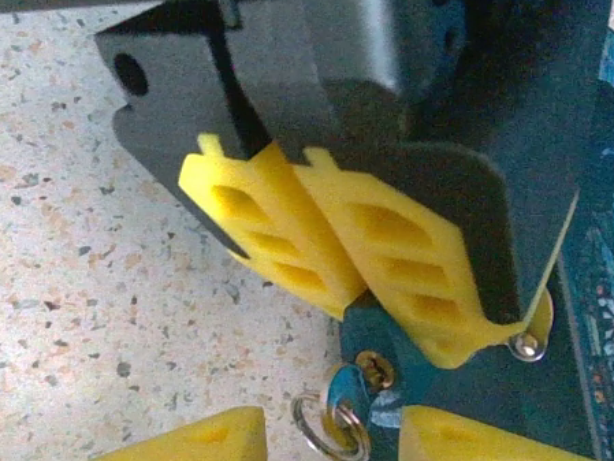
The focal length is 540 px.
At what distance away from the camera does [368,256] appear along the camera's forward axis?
0.245 ft

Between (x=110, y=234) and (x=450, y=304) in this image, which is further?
(x=110, y=234)

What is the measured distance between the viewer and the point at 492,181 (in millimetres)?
51

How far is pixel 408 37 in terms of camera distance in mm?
43

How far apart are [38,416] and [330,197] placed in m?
0.095

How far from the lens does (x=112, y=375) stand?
5.15 inches

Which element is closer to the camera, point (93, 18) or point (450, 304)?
point (450, 304)

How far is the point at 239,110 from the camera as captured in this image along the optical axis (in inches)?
2.53

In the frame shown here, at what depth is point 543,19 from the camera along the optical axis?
0.071 m

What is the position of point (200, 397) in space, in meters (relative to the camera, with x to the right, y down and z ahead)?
(-0.028, 0.044, 0.142)

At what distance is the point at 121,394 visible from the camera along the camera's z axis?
13.1 cm

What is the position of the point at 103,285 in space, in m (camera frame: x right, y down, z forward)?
(-0.051, 0.014, 0.135)

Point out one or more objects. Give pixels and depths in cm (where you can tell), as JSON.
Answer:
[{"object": "key", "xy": [363, 390]}, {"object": "wire ring", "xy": [326, 431]}, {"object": "speckled table", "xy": [51, 215], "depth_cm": 13.2}]

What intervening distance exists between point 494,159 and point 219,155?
0.036 m

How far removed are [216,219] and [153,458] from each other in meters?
0.037

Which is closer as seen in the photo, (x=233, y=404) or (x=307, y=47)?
(x=307, y=47)

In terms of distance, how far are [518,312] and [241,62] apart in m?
0.048

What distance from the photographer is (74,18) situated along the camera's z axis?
0.147 m
